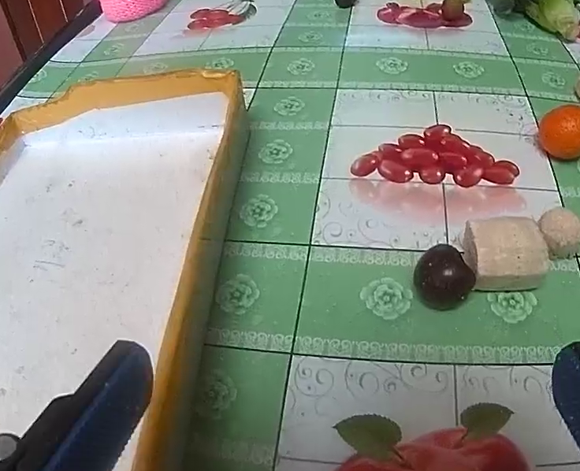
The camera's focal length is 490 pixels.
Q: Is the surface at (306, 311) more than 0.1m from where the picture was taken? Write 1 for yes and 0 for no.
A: 1
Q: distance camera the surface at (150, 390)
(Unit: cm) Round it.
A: 11
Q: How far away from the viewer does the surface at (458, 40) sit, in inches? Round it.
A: 14
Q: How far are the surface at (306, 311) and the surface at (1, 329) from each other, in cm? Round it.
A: 16
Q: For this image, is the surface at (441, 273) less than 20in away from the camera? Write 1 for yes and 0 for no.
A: 1
